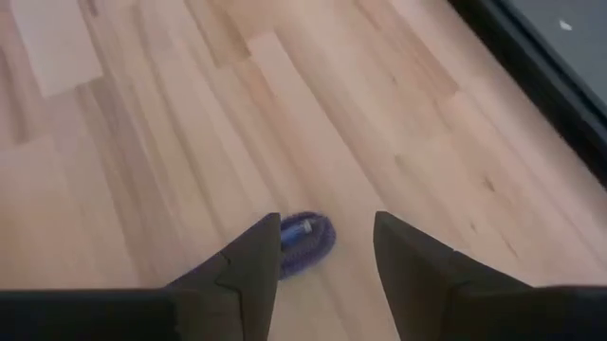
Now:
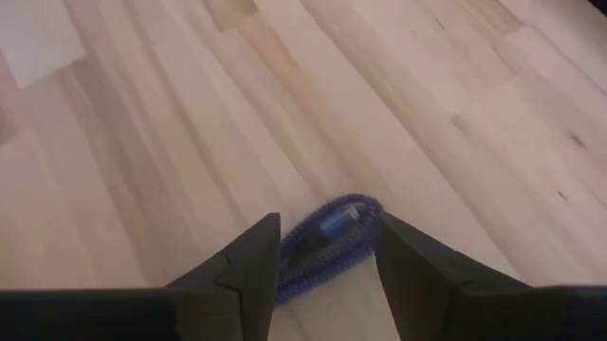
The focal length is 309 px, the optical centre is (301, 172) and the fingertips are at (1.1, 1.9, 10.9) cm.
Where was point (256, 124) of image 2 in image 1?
[239, 149]
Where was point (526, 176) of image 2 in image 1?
[448, 209]
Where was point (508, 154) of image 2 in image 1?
[436, 191]
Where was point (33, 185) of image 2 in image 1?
[45, 182]
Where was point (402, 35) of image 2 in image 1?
[363, 86]
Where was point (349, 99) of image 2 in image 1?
[315, 134]
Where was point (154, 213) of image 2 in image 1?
[148, 217]
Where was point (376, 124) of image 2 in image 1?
[334, 156]
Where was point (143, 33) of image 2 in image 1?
[153, 63]
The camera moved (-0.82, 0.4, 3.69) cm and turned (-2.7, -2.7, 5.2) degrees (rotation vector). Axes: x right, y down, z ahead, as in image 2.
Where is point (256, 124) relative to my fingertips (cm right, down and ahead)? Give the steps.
In image 1: (239, 149)
Lens distortion: small
Corrected for the turn = (239, 149) rotated by (2.7, 2.7, -5.2) degrees = (251, 140)
Shift in y = 140 - 124 = 16 px
Pixels from centre = 140 - 172 = -32 px
Depth = (focal length * move down - pixels from centre * move ahead) / shift = (309 * 0.4 - (-32) * 3.69) / 16 = (123.6 - (-118.08)) / 16 = 241.68 / 16 = 15.1 cm
Right of the camera = (x - centre x) * depth / focal length = (256 - 301) * 15.1 / 309 = -2.2 cm
Down from the camera = (y - centre y) * depth / focal length = (124 - 172) * 15.1 / 309 = -2.3 cm
Offset = (right, down, depth) - fingertips = (-2.2, -2.3, 15.1) - (1.1, 1.9, 10.9) = (-3.3, -4.2, 4.2) cm
Between the fingers? no
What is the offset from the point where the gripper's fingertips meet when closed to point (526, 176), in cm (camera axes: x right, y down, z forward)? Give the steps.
In image 1: (448, 209)
Lens distortion: small
Corrected for the turn = (448, 209) rotated by (2.7, 2.7, -5.2) degrees = (468, 181)
Shift in x = 468 - 526 = -58 px
Pixels from centre = 468 - 301 = 167 px
Depth = (focal length * move right - pixels from centre * move ahead) / shift = (309 * (-0.82) - 167 * 3.69) / (-58) = (-253.38 - 616.23) / (-58) = -869.61 / (-58) = 15.0 cm
Right of the camera ≈ 11.1 cm
Down from the camera ≈ 0.2 cm
Offset = (right, down, depth) - fingertips = (11.1, 0.2, 15.0) - (1.1, 1.9, 10.9) = (10.0, -1.7, 4.1) cm
Between the fingers? no
